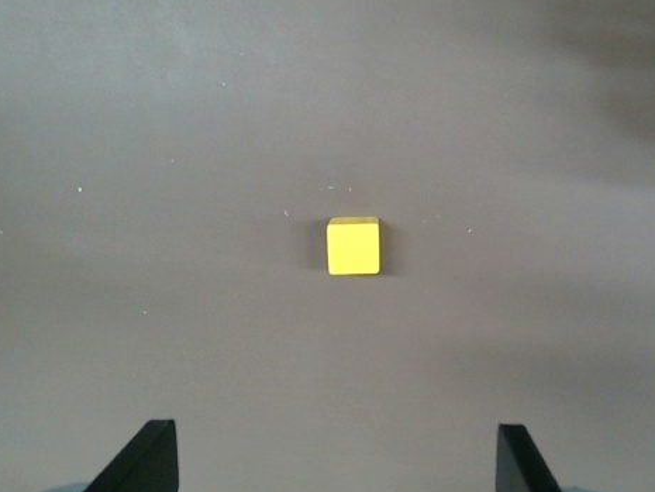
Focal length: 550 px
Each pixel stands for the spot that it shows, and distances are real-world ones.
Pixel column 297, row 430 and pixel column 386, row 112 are 36 centimeters apart.
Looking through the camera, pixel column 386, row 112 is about 54 centimeters away.
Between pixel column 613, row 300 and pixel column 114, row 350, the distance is 54 centimeters.
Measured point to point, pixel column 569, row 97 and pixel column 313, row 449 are 47 centimeters apart.
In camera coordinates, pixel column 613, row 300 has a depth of 55 centimeters.
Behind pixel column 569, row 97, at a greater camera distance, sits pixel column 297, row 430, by 10 centimeters.
